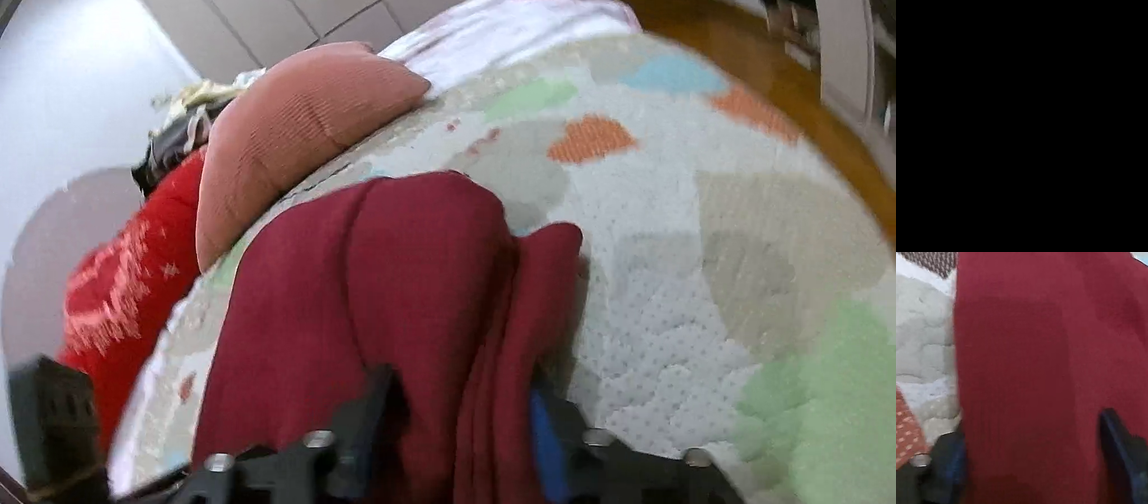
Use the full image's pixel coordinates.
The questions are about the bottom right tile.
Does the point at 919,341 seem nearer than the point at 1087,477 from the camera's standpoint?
No

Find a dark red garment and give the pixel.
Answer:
[1063,349]

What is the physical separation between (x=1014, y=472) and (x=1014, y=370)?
0.141 ft

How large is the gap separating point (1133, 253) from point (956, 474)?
41.3cm

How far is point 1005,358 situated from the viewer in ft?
0.358

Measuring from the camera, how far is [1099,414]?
11.0 cm

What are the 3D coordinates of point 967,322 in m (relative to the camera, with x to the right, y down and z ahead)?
(-0.026, -0.026, 0.113)

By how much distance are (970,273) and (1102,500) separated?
0.420ft

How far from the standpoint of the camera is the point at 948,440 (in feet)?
0.316

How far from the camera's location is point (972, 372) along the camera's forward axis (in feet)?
0.352

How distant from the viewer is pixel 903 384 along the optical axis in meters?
0.130

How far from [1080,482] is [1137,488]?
3.1 centimetres

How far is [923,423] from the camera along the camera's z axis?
0.125m

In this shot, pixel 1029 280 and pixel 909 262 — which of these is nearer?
pixel 1029 280

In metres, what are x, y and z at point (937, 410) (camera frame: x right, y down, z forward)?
(-0.046, 0.018, 0.130)

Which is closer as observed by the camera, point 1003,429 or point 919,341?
point 1003,429

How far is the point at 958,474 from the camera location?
0.281 ft

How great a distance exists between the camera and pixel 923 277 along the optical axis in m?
0.165
